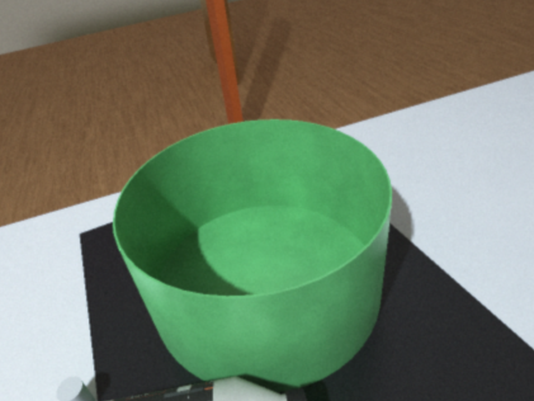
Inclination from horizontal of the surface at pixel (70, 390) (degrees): 1 degree
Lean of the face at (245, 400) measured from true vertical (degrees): 60 degrees
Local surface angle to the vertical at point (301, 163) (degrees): 1 degree
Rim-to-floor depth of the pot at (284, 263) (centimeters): 12 cm
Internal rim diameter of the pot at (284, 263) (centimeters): 23 cm
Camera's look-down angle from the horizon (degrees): 39 degrees
